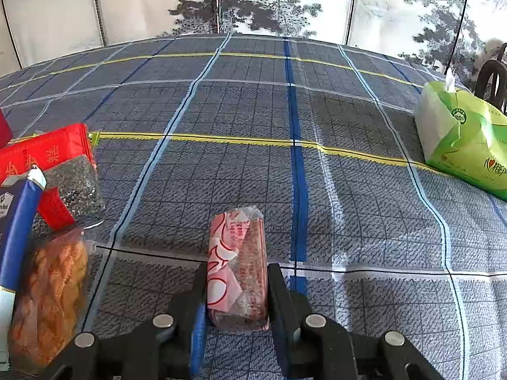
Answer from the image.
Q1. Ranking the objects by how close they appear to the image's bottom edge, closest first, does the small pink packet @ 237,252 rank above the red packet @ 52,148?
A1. yes

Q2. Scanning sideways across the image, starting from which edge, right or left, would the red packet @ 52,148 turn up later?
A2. right

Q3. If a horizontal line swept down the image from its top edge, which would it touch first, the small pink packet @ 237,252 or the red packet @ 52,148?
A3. the red packet

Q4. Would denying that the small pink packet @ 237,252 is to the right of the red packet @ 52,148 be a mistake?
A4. yes

